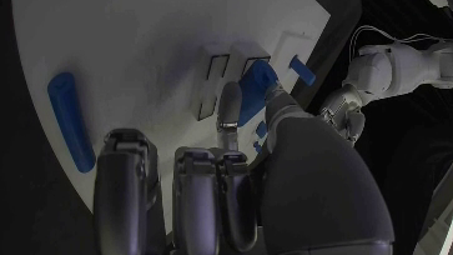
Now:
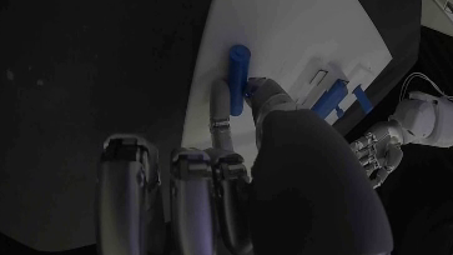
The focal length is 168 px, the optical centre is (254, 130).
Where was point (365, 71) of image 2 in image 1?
[297, 38]
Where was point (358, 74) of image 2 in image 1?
[287, 43]
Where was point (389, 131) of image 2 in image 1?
[346, 98]
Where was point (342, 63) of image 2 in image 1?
[259, 37]
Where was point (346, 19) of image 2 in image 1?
out of view
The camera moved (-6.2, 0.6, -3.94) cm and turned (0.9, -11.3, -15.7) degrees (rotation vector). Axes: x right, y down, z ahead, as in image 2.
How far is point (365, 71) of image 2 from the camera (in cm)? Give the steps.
In image 1: (297, 38)
Lens distortion: too large to triangulate
Estimated depth ~ 25.8 cm
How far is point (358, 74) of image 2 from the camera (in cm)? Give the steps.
In image 1: (287, 43)
Lens distortion: too large to triangulate
Estimated depth ~ 25.1 cm
